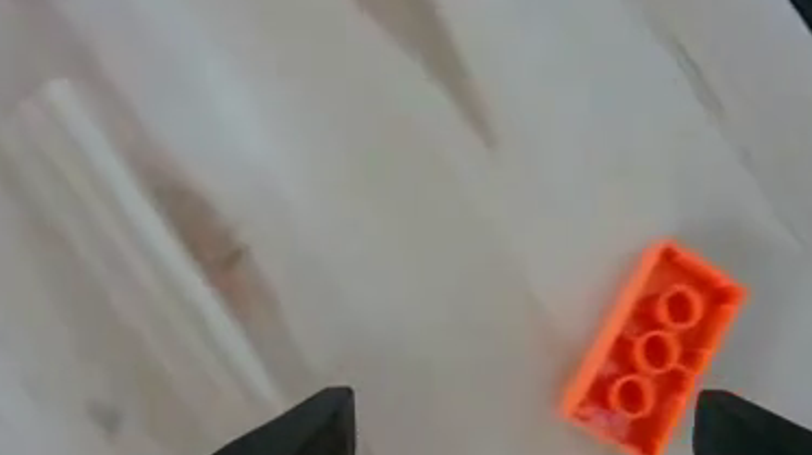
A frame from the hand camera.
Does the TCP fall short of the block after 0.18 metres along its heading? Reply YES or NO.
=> NO
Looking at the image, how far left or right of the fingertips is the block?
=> 0.049 metres to the right
